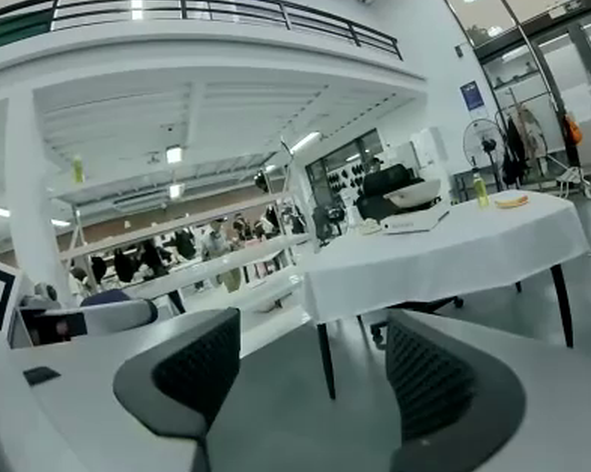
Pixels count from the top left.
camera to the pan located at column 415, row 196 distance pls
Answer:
The camera is 3.2 feet from the pan located at column 415, row 196.
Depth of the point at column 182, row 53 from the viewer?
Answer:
Around 4.6 feet.
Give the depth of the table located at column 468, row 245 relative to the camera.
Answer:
Estimated at 2.1 feet.
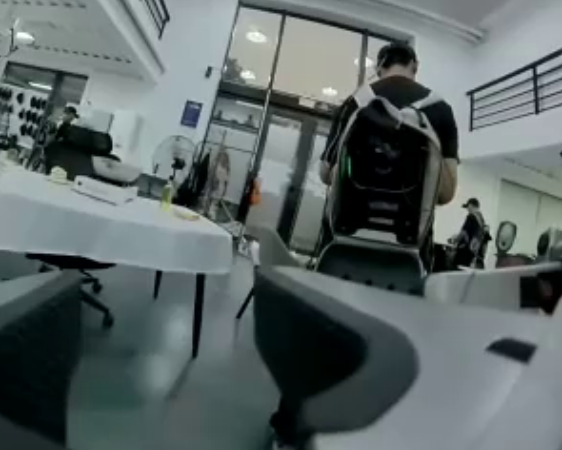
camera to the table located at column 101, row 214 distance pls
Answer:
The camera is 3.3 feet from the table located at column 101, row 214.
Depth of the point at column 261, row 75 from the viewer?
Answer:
Around 15.6 feet.
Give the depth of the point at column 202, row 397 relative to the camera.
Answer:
Estimated at 4.2 feet.
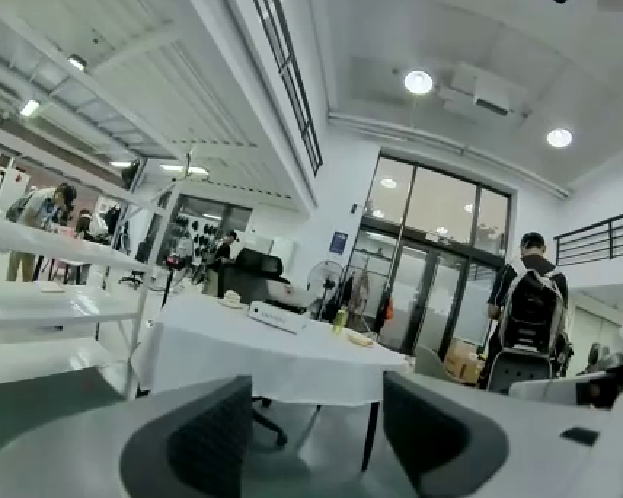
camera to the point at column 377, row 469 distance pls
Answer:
The camera is 2.9 feet from the point at column 377, row 469.
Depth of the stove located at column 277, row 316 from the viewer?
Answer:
Around 3.3 feet.
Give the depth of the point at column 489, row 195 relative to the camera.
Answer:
Estimated at 14.8 feet.
